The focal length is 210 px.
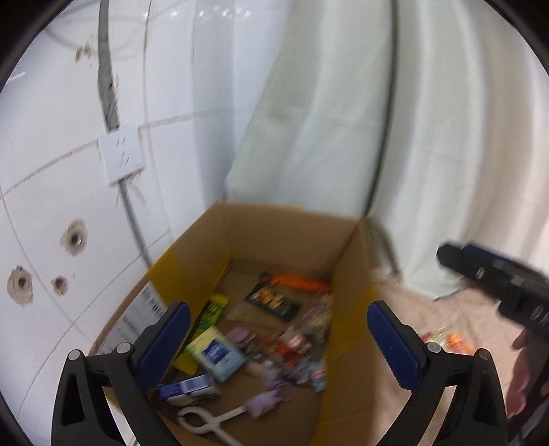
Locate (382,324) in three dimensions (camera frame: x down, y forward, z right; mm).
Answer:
(39, 84, 48)

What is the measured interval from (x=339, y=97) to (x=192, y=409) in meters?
0.459

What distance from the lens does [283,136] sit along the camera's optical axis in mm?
267

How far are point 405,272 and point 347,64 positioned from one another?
0.408 m

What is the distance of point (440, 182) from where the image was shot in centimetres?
28.3

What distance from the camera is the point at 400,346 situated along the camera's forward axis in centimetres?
6.6

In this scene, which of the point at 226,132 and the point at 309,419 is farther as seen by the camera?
the point at 226,132

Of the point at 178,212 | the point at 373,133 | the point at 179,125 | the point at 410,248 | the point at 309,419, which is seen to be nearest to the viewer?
the point at 309,419

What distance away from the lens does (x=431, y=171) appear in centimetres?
27.2

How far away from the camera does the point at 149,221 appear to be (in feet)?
1.269

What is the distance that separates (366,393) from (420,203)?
318mm

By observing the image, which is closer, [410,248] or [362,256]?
[362,256]

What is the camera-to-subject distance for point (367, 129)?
25.3 centimetres

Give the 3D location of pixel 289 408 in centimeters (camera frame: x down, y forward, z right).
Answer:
(23.0, 21.9, 1.5)

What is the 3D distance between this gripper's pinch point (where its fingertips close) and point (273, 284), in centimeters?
27.9

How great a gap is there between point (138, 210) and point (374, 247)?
487 mm

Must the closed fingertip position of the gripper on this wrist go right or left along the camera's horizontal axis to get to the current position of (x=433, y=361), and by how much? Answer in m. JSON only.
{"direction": "right", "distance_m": 0.057}

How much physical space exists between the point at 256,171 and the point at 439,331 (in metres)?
0.460

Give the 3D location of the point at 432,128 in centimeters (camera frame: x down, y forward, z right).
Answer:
(-17.2, 22.6, 23.7)

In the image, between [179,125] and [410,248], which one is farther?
[410,248]

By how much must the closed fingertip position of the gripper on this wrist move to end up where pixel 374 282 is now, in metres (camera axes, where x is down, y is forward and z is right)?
(0.012, 0.082, 0.106)

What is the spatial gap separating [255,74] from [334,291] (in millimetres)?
439

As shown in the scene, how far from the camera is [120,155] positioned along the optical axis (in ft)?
0.894

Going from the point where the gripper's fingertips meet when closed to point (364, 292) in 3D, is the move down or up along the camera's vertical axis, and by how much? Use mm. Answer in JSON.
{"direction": "down", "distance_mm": 25}

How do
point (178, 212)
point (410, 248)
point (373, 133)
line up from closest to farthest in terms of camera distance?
point (373, 133)
point (410, 248)
point (178, 212)

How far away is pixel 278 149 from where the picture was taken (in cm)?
28.4

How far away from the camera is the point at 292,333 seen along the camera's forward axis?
0.306 meters
